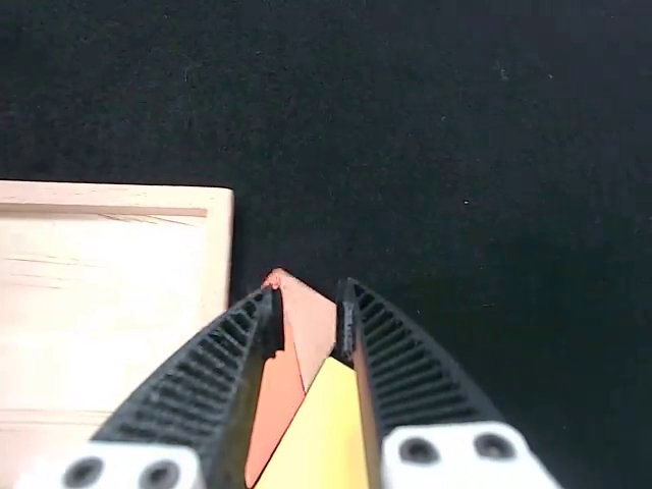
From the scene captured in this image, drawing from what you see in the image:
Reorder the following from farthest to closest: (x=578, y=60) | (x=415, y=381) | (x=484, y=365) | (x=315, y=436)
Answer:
(x=578, y=60) > (x=484, y=365) > (x=315, y=436) > (x=415, y=381)

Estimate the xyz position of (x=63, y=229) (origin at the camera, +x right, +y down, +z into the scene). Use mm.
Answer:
(-105, -3, 191)

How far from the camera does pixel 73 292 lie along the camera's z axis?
0.596ft

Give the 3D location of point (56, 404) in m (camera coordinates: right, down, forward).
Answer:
(-0.094, 0.060, 0.166)

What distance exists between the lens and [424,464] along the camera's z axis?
0.076m

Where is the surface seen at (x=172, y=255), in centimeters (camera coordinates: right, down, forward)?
(-6.1, 0.7, 19.2)

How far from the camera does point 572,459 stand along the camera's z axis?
0.182 meters

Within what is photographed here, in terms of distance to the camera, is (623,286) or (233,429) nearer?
(233,429)

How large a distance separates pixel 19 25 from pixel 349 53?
0.167m

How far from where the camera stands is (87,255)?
188 mm

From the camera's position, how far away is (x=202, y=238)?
196 millimetres

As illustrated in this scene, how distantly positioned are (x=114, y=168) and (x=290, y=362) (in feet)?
0.378

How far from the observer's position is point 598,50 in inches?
10.73

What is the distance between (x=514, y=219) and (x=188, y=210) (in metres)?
0.151

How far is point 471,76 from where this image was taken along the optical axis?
25.2 cm

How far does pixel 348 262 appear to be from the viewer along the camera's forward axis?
20.2 cm

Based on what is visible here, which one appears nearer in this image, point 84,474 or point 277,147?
point 84,474

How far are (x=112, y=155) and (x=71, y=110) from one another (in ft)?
0.103

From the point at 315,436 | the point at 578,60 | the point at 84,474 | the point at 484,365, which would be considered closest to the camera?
the point at 84,474

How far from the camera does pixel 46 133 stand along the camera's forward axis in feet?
0.684

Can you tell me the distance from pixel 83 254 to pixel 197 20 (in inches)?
5.37

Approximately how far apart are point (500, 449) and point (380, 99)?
7.60 inches

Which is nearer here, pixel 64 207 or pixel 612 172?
pixel 64 207
